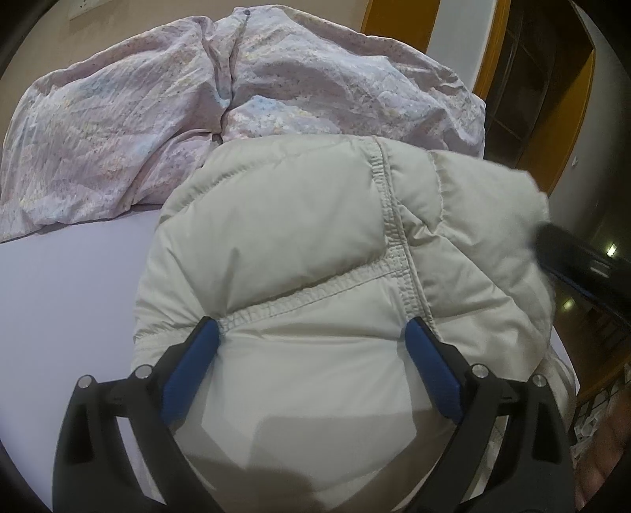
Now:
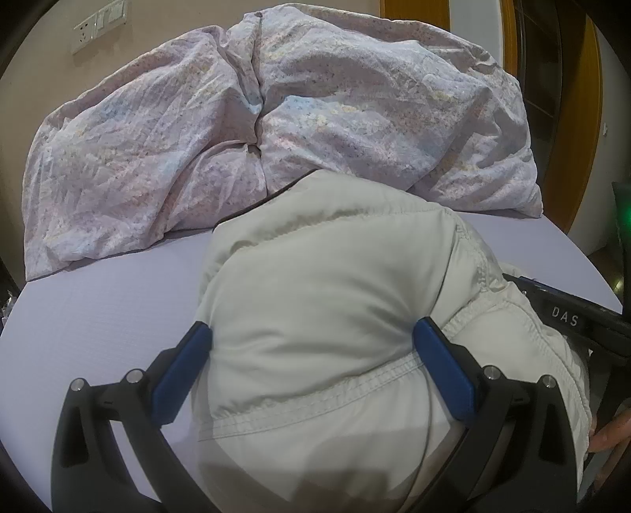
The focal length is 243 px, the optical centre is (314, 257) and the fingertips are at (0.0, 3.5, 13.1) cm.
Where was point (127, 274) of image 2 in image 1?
[98, 240]
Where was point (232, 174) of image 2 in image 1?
[195, 160]
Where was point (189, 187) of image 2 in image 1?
[157, 168]
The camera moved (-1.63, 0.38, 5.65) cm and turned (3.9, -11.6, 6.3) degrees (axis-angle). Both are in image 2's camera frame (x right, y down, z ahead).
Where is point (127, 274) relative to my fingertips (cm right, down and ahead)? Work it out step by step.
In image 1: (98, 240)
Lens distortion: too large to triangulate
Depth by eye ≈ 21.6 cm
Right of the camera ≈ -21.4 cm
Down from the camera ≈ 1.9 cm
From the fingertips = (right, down, depth) − fingertips = (-21.4, 1.9, 21.6) − (0.0, 3.5, 13.1) = (-21.4, -1.6, 8.5) cm
Between the fingers? no
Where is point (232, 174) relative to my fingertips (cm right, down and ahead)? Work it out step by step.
In image 1: (195, 160)
Lens distortion: too large to triangulate
Depth by eye ≈ 29.3 cm
Right of the camera ≈ -10.8 cm
Down from the camera ≈ -11.0 cm
From the fingertips = (right, down, depth) − fingertips = (-10.8, -11.0, 29.3) − (0.0, 3.5, 13.1) = (-10.8, -14.5, 16.2) cm
Between the fingers? no
